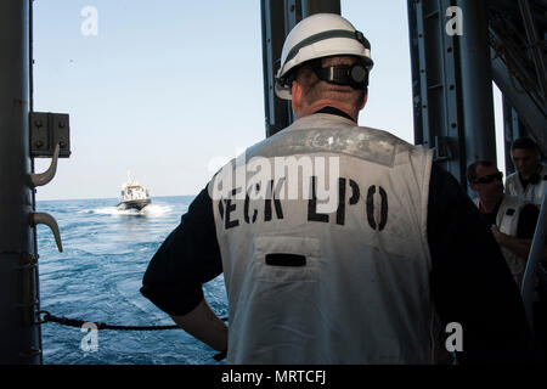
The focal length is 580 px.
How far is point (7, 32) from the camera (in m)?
1.75
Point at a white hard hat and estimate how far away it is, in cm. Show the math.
Location: (320, 45)
Edge pixels: (277, 72), (355, 29)
Apparent size = sqrt((355 - 277)**2 + (72 - 29)**2) = 89 px
Real size ~ 23.5 cm
Depth = focal length * real size / apparent size = 580 * 23.5 / 89 = 153.1 cm
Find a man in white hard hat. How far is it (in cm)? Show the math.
Location: (338, 236)
Edge pixels: (225, 167), (524, 360)
Apparent size = sqrt((524 - 225)**2 + (360 - 167)**2) = 356 px
Real size ~ 90.3 cm
Depth = focal length * real size / apparent size = 580 * 90.3 / 356 = 147.1 cm
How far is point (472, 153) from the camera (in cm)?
218.6
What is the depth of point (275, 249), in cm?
148.7
